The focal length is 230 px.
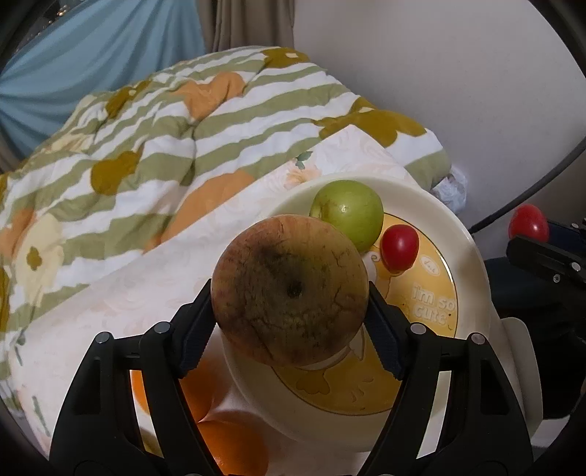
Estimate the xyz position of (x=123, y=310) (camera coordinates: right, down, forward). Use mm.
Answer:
(-142, 74, 142)

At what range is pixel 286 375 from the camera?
0.12m

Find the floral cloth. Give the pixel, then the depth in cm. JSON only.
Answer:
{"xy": [110, 293], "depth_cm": 14.9}

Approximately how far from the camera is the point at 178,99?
0.49 meters

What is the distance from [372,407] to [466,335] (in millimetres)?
93

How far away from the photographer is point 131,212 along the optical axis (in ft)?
1.07

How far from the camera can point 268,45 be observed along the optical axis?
953 mm

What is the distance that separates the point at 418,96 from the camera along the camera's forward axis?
1.760ft

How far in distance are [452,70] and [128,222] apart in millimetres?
829

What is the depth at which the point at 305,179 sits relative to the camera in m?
0.21

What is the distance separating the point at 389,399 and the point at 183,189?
455mm

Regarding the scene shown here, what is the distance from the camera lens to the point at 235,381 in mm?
100

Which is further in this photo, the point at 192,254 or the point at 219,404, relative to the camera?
the point at 192,254

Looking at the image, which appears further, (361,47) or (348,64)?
(348,64)

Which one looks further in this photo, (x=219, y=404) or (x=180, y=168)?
(x=180, y=168)

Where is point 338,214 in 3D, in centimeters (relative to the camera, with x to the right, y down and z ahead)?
(2.8, -0.6, 13.0)

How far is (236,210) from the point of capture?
8.04 inches

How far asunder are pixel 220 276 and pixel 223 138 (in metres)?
0.50
